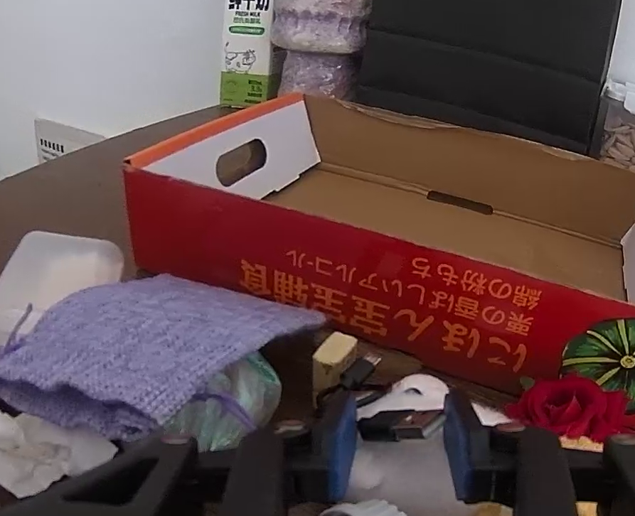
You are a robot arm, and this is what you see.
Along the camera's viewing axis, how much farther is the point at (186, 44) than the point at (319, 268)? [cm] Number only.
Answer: 58.7
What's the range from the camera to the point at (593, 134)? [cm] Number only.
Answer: 45.8
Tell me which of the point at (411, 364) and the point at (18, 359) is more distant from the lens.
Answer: point at (411, 364)
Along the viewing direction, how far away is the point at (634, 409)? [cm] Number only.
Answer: 21.7
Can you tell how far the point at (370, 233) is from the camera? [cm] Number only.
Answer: 23.9
